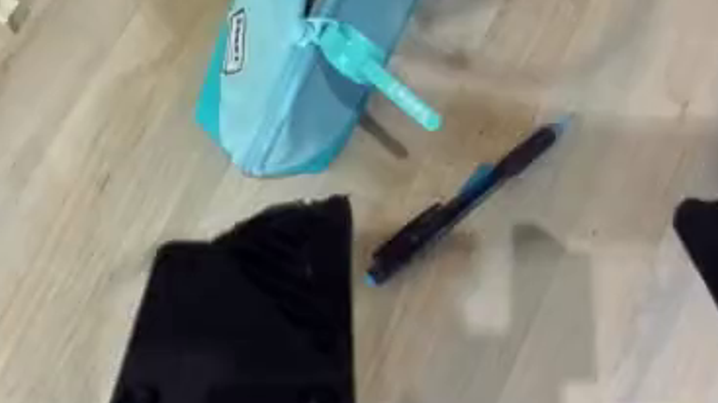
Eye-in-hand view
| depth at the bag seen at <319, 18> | 11.6 inches |
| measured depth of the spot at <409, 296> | 15.0 inches |
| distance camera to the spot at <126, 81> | 15.4 inches |
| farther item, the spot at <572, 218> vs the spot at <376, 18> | the spot at <572, 218> |
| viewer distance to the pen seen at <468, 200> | 15.1 inches |
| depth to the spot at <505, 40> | 16.0 inches |
